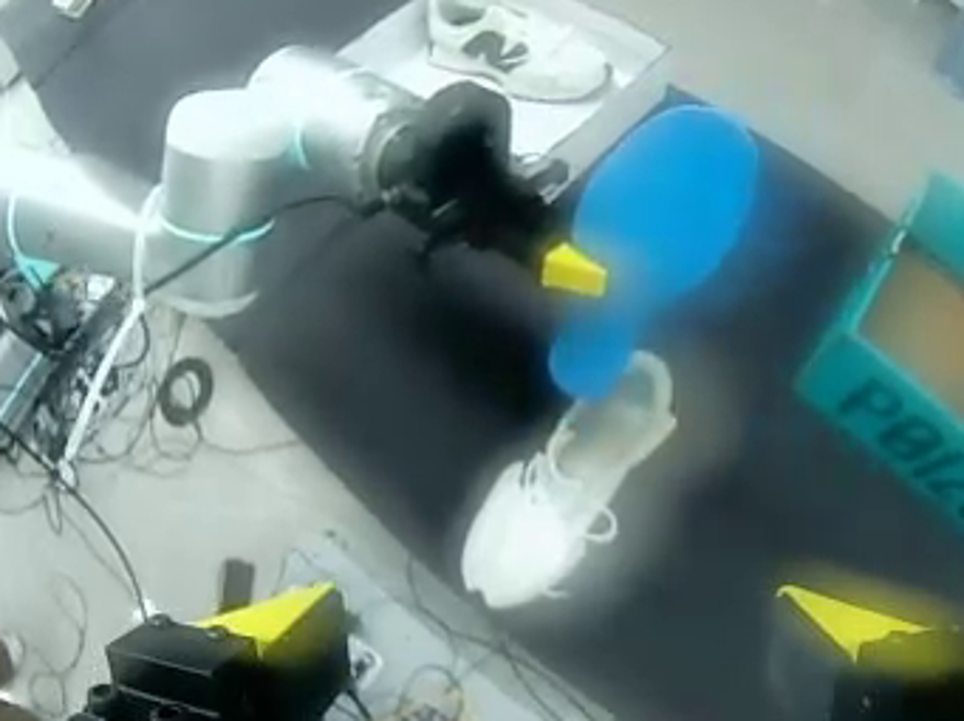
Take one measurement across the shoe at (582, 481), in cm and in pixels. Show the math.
Real size ≈ 26.8 cm
Edges: (469, 588), (672, 396)
Apparent size = √((672 - 469)² + (588 - 396)²) = 279 px
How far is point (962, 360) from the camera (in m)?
0.65
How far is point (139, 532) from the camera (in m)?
1.33
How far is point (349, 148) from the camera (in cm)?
41.2
